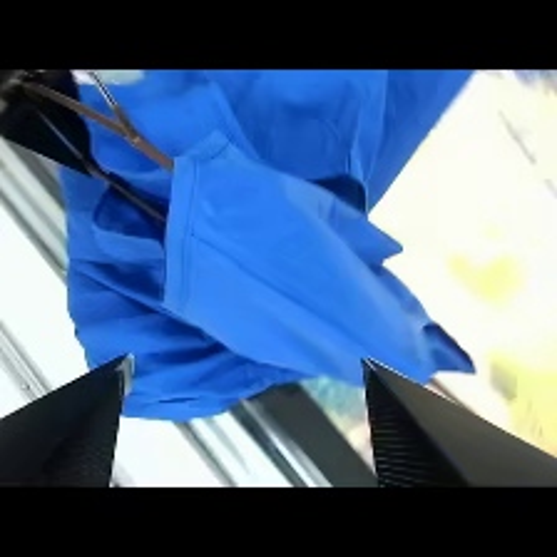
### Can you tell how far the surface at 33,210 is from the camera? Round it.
57cm

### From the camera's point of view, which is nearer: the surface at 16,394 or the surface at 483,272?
The surface at 483,272

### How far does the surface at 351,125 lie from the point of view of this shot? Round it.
38cm

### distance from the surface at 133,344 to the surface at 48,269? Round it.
15cm

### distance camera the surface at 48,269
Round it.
56cm

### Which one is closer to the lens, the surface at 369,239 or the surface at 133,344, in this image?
The surface at 369,239

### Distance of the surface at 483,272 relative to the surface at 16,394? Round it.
44cm

